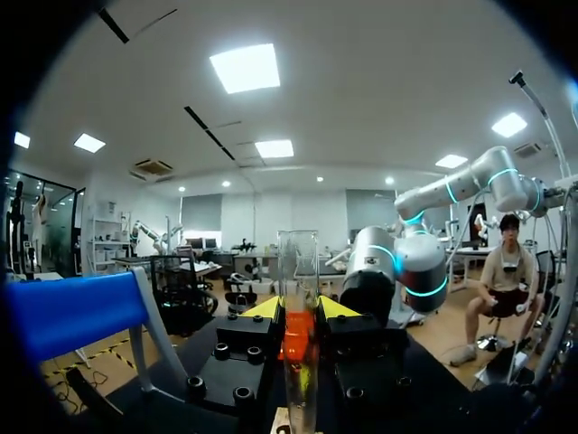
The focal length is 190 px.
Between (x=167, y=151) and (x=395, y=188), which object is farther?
(x=395, y=188)

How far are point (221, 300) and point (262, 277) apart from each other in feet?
3.547

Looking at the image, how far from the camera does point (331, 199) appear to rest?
17.504ft

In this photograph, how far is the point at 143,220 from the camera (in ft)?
12.637

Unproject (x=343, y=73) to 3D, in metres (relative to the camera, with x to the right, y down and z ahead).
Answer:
(0.446, -1.517, 1.420)

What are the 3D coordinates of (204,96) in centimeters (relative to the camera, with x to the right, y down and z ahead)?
(-104.7, -144.8, 158.0)

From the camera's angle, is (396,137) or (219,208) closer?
(396,137)

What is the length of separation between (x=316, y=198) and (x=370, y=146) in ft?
8.238

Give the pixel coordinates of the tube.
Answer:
(298,262)

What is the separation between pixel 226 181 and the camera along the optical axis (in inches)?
172.00

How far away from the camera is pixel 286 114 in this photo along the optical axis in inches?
84.96

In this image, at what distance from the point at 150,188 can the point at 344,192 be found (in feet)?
18.108

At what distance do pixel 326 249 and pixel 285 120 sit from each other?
9.541 ft

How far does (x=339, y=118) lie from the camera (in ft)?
7.424

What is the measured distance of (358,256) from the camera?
0.347 metres

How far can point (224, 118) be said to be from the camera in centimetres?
209.4

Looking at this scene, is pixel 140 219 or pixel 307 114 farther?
pixel 140 219

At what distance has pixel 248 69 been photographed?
50.12 inches
